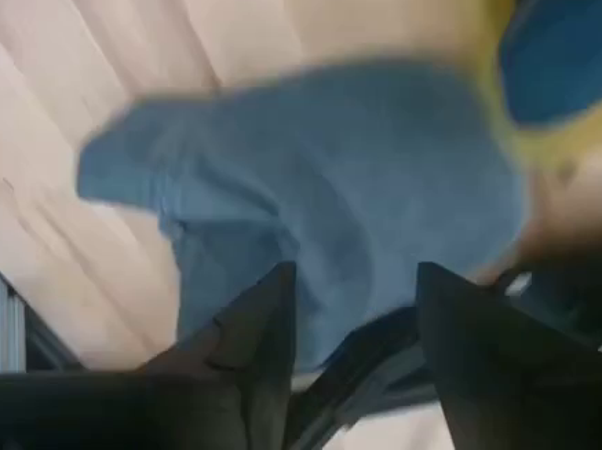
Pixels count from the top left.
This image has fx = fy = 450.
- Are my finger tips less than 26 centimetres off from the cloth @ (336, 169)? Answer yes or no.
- Yes
